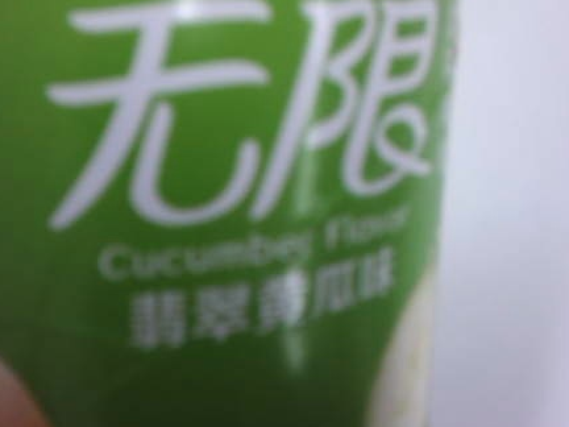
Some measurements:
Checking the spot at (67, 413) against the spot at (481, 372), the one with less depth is the spot at (67, 413).
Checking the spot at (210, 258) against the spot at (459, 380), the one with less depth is the spot at (210, 258).
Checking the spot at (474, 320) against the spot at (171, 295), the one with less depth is the spot at (171, 295).
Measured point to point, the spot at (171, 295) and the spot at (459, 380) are 3.3 inches apart.
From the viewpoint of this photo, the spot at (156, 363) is 2.4 inches away.
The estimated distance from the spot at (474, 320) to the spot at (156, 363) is 3.2 inches.
